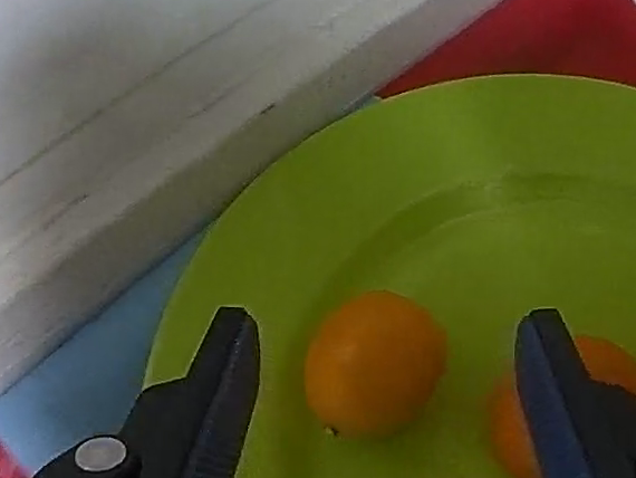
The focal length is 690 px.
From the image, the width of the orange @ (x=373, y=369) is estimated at three centimetres.
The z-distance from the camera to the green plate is twenty-one centimetres.
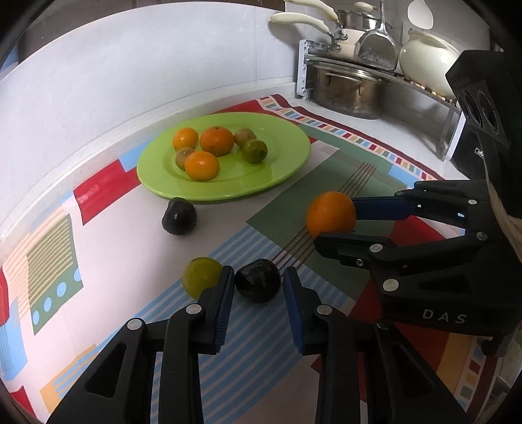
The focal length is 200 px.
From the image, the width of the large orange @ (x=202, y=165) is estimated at three centimetres.
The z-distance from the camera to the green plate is twenty-four centimetres.
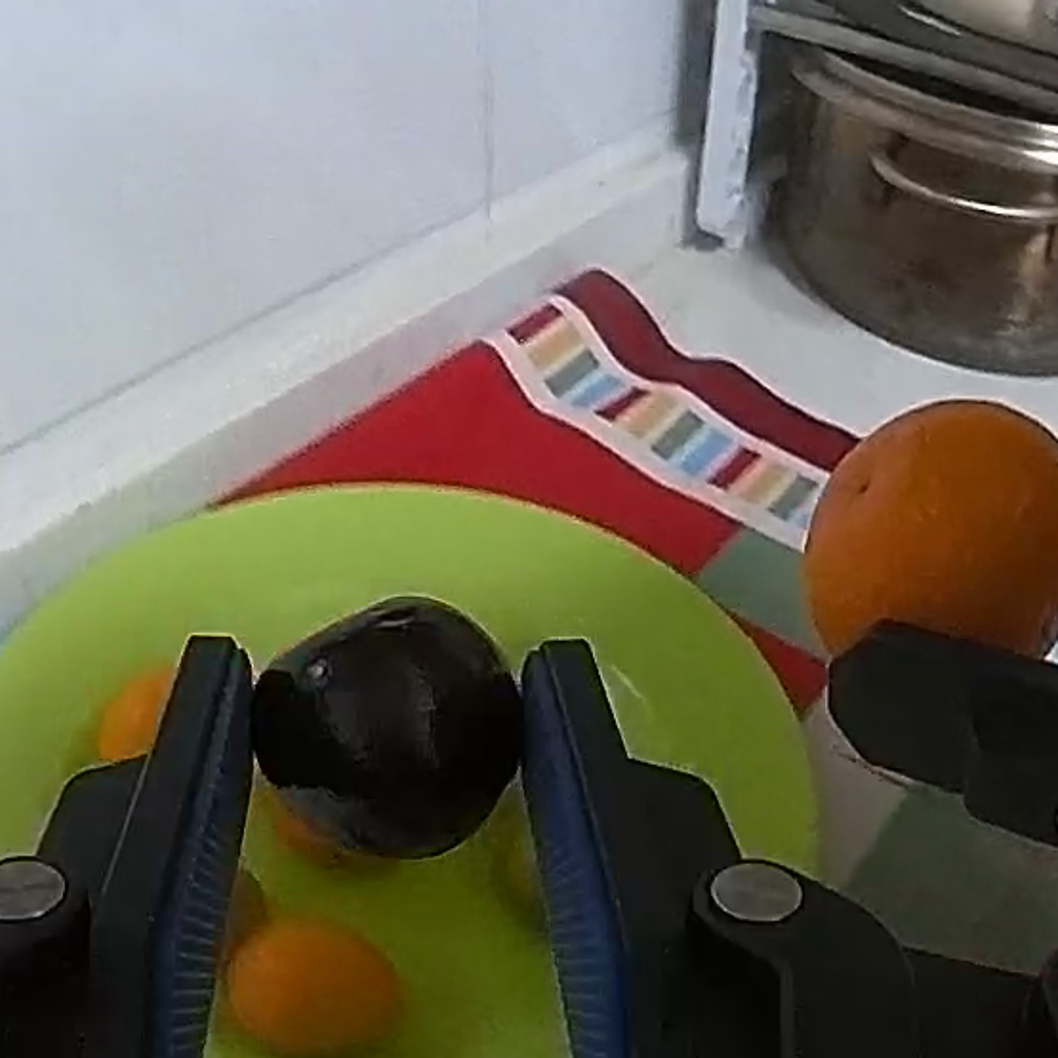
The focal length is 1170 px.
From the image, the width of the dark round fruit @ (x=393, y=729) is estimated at three centimetres.
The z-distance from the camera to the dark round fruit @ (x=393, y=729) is eleven centimetres.
